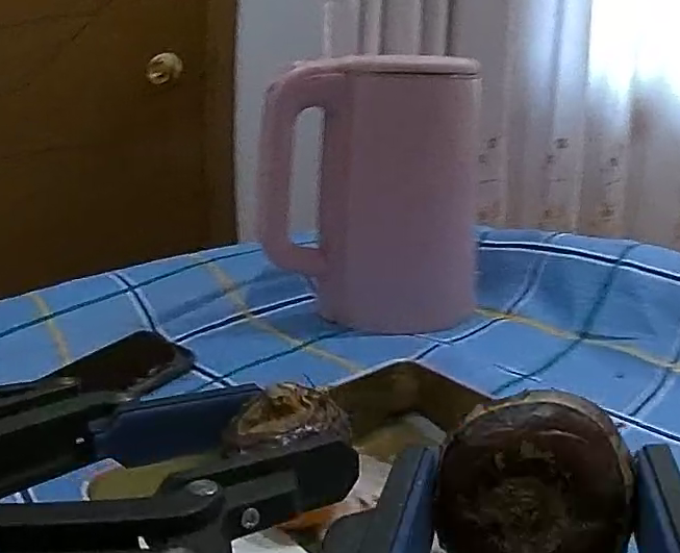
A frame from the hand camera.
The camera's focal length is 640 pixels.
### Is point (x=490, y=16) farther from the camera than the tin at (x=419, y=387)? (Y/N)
Y

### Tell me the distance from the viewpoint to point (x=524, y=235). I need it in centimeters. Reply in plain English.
The picture puts point (x=524, y=235) at a depth of 57.7 centimetres.

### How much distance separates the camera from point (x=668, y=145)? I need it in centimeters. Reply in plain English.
The camera is separated from point (x=668, y=145) by 116.8 centimetres.

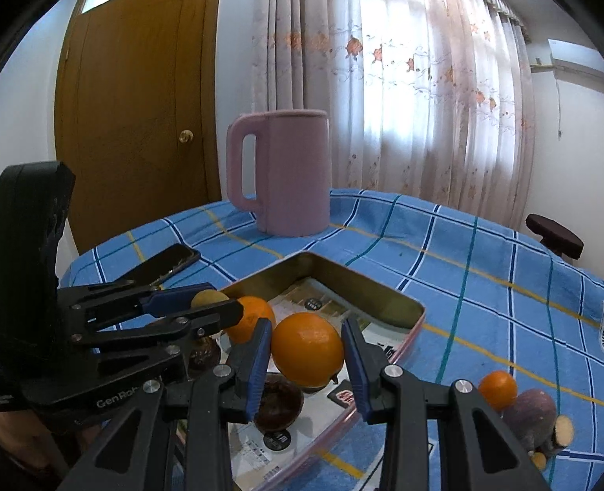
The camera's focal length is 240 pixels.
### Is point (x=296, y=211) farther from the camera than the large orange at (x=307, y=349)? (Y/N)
Y

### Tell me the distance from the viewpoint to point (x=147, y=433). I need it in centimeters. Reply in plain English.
The picture puts point (x=147, y=433) at a depth of 3.9 centimetres.

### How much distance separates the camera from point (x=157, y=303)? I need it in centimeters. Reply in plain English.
The camera is separated from point (x=157, y=303) by 13.7 centimetres.

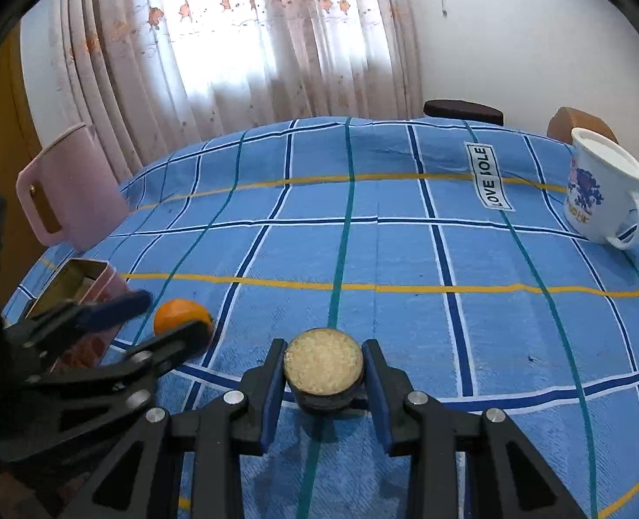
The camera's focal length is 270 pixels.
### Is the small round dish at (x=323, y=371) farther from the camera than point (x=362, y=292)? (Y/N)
N

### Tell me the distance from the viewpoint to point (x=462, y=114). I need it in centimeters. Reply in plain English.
The picture puts point (x=462, y=114) at a depth of 140.3 centimetres.

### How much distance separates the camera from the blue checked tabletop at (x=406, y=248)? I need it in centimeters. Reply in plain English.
The camera is separated from the blue checked tabletop at (x=406, y=248) by 19.4 centimetres.

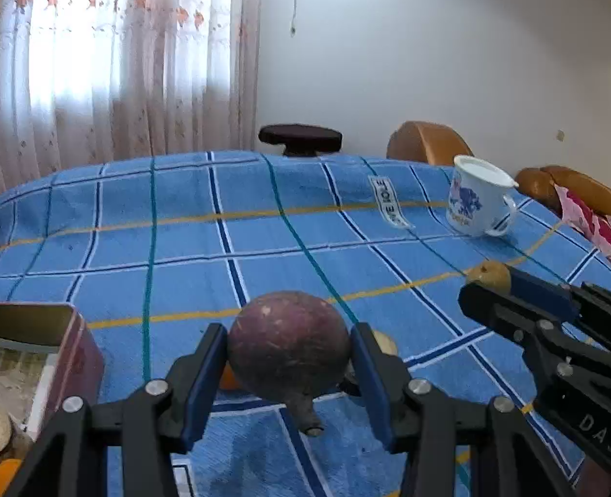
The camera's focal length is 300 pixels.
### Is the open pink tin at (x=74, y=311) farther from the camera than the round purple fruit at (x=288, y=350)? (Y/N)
Y

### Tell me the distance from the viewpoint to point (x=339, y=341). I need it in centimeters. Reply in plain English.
The picture puts point (x=339, y=341) at a depth of 10.7 centimetres.

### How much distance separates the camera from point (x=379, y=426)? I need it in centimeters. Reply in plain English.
The camera is separated from point (x=379, y=426) by 7.2 centimetres.

